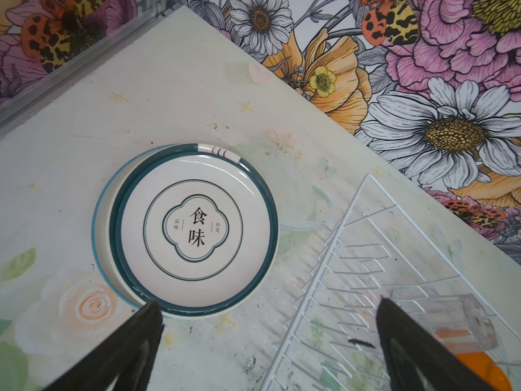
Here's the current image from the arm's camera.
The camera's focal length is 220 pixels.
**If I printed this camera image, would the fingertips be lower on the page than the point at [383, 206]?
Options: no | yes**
yes

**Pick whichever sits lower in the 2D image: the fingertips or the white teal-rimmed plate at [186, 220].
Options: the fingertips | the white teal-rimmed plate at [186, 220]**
the fingertips

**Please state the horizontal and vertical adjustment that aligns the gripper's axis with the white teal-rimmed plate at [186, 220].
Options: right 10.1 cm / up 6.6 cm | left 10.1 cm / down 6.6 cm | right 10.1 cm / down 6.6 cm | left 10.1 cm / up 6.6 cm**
left 10.1 cm / down 6.6 cm

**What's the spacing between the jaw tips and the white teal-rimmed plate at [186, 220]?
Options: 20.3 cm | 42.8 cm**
20.3 cm

